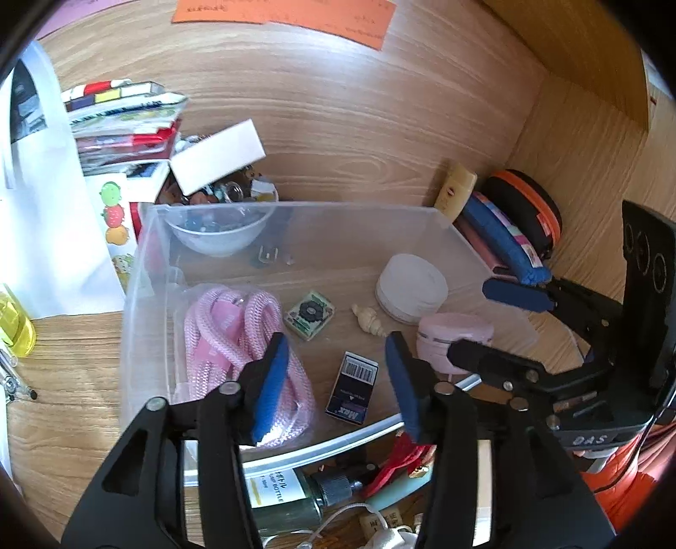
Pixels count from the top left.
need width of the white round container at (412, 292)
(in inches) 2.4
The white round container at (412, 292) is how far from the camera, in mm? 217
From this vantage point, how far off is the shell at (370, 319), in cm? 21.5
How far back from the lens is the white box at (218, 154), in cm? 16.6
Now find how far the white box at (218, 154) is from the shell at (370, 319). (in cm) 18.0
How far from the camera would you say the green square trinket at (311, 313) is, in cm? 19.3
